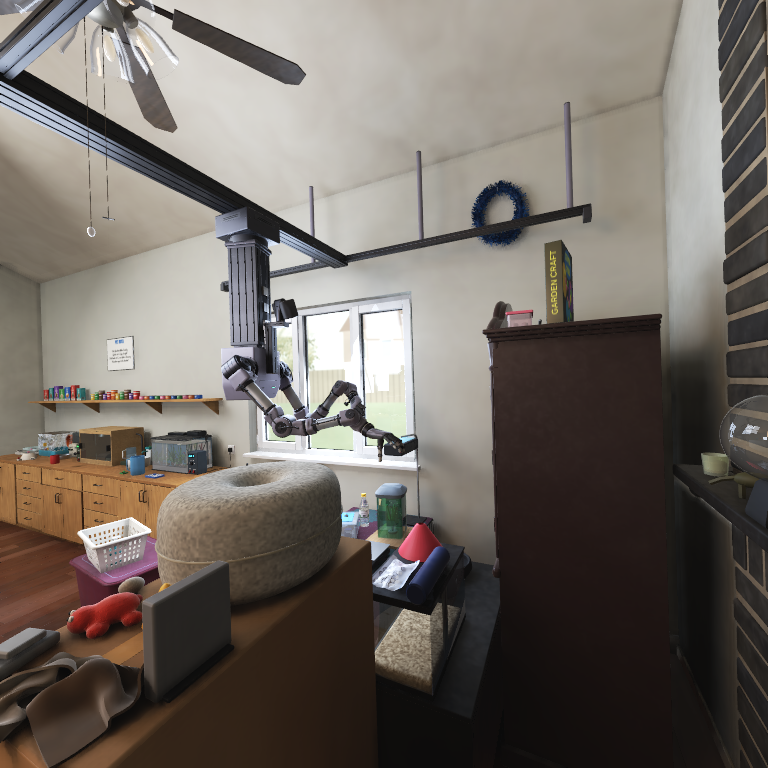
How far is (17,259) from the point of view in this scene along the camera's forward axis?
448.5 cm

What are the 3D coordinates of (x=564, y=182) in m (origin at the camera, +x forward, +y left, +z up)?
(2.190, -1.093, 1.220)

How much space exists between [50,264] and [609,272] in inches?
236.54

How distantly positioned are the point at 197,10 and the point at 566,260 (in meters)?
2.31

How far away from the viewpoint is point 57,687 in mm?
610

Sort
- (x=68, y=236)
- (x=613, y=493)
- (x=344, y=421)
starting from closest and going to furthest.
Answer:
1. (x=613, y=493)
2. (x=344, y=421)
3. (x=68, y=236)

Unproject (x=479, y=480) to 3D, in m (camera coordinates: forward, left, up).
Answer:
(2.437, -0.644, -0.650)

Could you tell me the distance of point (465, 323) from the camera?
2.46 meters

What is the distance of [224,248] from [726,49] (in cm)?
348.7

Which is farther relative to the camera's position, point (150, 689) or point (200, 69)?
point (200, 69)

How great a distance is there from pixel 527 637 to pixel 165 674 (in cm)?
130.1

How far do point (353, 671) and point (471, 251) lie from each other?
7.609ft

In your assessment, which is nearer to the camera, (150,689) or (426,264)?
(150,689)

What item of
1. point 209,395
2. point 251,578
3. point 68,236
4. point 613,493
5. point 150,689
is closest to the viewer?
point 150,689

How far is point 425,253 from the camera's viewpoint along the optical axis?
2.58 meters

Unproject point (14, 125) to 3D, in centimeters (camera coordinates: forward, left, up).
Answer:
(270.8, 276.7, 193.6)

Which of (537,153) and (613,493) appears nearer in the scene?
(613,493)

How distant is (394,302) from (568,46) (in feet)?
5.47

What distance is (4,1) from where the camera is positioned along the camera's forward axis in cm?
117.0

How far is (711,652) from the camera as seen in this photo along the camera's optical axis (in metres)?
1.54

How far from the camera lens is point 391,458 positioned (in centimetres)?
281.2

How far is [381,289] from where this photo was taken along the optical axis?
2733 mm

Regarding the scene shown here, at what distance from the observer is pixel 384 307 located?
2.79m
